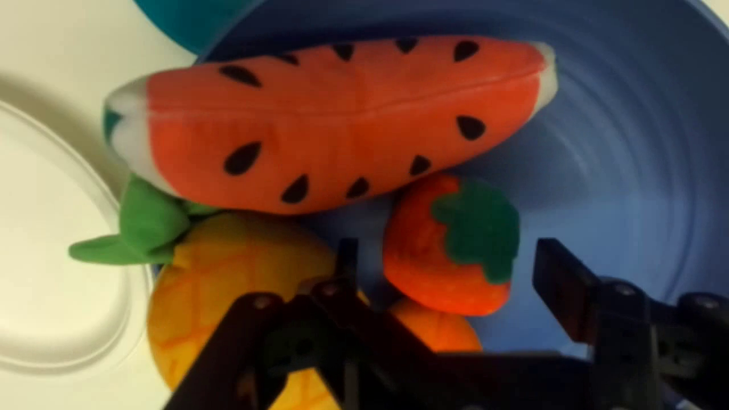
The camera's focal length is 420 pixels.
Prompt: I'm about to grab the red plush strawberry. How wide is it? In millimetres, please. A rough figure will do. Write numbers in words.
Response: Fifty-three millimetres.

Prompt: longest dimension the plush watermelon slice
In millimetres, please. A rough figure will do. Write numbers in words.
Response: One hundred thirty-nine millimetres.

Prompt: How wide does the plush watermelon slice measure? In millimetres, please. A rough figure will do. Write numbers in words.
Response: Fifty-three millimetres.

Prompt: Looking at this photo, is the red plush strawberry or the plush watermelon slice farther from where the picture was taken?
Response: The red plush strawberry.

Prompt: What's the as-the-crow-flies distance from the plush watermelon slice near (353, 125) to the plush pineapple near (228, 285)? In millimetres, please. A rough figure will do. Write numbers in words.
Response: Sixty-nine millimetres.

